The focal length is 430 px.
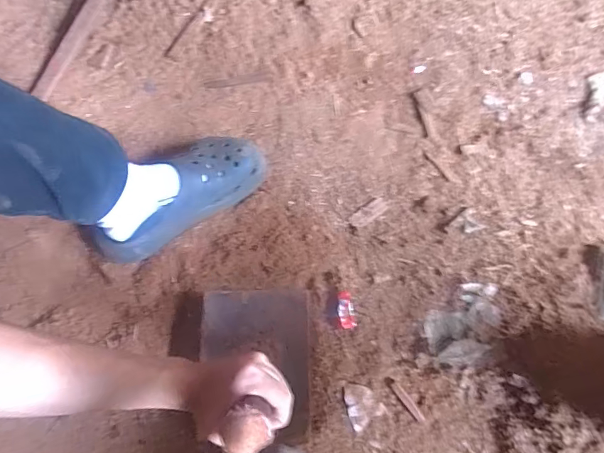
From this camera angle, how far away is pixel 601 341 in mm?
551

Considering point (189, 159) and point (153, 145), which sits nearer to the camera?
point (189, 159)

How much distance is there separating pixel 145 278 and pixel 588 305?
24.03 inches

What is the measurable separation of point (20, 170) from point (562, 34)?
83.2 cm

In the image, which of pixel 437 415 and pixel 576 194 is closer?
pixel 437 415

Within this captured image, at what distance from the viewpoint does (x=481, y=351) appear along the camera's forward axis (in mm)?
583

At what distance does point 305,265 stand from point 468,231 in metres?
0.250

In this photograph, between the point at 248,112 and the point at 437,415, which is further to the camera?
the point at 248,112

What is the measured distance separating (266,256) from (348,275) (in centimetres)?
11.9

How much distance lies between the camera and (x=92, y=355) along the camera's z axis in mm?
363

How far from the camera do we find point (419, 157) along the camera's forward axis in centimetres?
69.1

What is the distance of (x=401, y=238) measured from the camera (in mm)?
640

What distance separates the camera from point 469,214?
65.3 centimetres

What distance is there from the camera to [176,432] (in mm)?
557

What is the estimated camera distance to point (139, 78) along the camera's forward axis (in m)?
0.703

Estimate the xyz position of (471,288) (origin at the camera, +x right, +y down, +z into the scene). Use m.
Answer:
(0.241, 0.089, 0.610)

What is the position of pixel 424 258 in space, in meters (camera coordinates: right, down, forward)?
(0.178, 0.047, 0.628)

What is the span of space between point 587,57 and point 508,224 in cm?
34.8

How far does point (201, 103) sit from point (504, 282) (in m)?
0.536

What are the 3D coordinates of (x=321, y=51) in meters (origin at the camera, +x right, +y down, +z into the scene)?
(0.033, -0.298, 0.730)

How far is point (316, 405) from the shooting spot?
568mm
